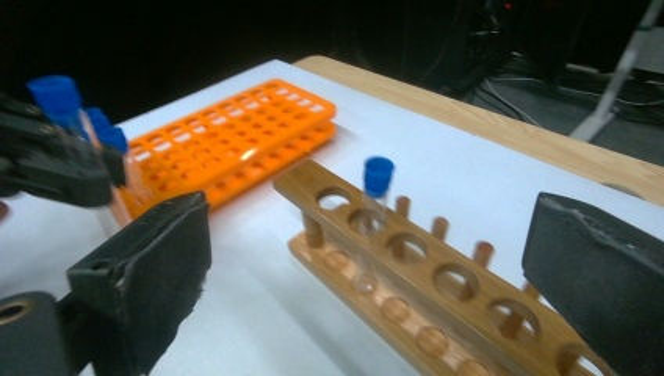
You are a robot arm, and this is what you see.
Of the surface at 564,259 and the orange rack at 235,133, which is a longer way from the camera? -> the orange rack at 235,133
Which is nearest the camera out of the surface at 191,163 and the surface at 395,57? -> the surface at 191,163
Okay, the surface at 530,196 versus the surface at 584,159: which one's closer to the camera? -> the surface at 530,196
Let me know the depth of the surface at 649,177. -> 359 mm
